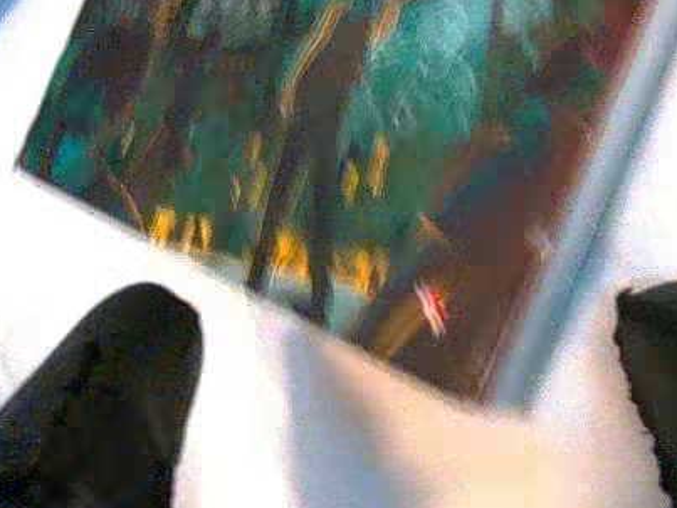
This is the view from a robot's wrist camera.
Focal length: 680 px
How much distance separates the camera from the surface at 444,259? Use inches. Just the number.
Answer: 4.4
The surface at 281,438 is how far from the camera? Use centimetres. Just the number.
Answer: 14.6
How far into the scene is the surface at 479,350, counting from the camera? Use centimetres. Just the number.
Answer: 10.7
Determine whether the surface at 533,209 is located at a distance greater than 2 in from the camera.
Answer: Yep
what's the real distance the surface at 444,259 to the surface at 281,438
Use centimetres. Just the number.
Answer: 5.9
